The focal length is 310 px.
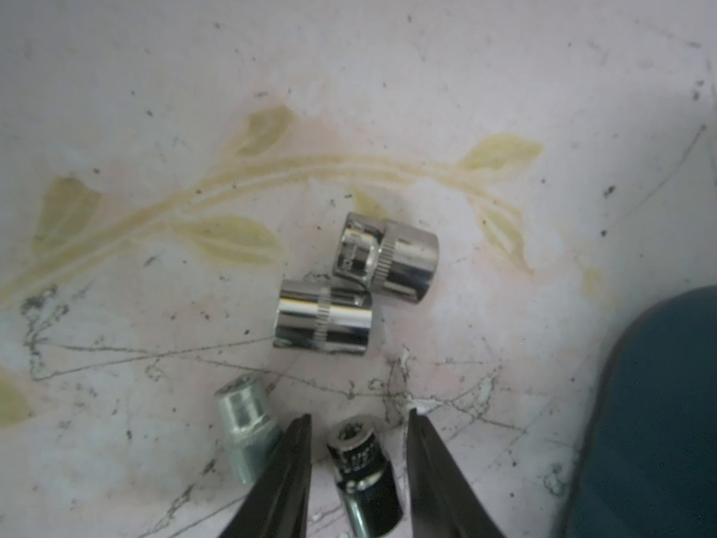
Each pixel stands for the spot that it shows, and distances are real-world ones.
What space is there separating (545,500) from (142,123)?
0.178 metres

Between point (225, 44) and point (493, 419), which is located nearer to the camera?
point (225, 44)

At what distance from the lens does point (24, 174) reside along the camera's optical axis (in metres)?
0.081

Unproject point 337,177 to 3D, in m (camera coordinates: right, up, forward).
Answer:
(-0.006, 0.026, 0.093)

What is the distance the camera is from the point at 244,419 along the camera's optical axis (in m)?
0.085

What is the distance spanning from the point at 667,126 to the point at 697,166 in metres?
0.019

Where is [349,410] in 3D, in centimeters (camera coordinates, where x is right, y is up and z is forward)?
(-0.3, -4.3, 10.2)

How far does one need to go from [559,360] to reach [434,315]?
0.051 m

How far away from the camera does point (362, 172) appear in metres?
0.095

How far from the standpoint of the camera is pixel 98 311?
0.287 feet

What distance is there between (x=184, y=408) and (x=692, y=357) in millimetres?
148

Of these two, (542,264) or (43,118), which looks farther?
(542,264)

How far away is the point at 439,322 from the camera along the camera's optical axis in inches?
4.07

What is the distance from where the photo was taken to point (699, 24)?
0.350 ft

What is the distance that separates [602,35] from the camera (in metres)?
0.102

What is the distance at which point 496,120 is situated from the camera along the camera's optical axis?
9.9 centimetres

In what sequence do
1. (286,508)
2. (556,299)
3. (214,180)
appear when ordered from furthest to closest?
(556,299) → (214,180) → (286,508)

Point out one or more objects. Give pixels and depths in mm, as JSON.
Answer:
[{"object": "dark socket", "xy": [365, 475], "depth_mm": 92}]
